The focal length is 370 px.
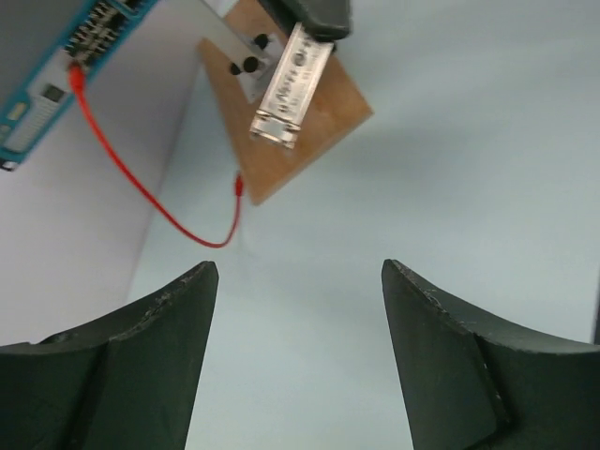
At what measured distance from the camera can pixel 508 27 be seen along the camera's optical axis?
41.6 cm

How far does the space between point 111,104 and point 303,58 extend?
2.029ft

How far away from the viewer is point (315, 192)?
509mm

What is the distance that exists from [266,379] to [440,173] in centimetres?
33.5

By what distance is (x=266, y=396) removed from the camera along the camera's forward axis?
46.9cm

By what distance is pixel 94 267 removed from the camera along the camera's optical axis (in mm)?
649

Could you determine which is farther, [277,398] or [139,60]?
[139,60]

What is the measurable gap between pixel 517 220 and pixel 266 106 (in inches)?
12.58

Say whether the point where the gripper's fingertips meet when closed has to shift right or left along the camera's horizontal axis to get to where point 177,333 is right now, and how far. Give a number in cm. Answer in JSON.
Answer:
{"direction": "left", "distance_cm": 3.4}

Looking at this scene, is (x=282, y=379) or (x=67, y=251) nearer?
(x=282, y=379)

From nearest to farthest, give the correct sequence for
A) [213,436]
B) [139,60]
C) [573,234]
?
[573,234]
[213,436]
[139,60]

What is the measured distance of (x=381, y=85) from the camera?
1.617ft

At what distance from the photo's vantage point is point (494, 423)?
6.6 centimetres

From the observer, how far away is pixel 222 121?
2.163 feet

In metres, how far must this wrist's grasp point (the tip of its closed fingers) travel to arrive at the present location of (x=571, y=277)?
0.301

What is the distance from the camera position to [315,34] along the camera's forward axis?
134 millimetres

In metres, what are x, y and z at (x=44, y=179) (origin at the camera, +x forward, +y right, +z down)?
(0.574, -0.410, -0.077)

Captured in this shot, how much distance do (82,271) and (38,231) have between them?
0.319 ft

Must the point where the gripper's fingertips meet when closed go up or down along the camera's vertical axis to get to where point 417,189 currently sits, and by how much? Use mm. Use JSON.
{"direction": "up", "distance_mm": 62}

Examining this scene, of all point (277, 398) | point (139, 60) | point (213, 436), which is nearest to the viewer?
point (277, 398)

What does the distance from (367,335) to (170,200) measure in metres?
0.466

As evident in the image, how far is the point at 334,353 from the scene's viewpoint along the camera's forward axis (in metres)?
0.433

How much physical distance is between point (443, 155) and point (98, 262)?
0.598 meters

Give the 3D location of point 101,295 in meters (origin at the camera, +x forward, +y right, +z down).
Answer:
(0.665, -0.369, 0.124)

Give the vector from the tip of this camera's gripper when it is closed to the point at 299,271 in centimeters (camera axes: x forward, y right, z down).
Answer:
(34.1, -0.3, 4.0)

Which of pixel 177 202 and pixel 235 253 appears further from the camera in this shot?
pixel 177 202

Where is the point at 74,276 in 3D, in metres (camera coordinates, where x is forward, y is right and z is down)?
(0.624, -0.393, 0.083)
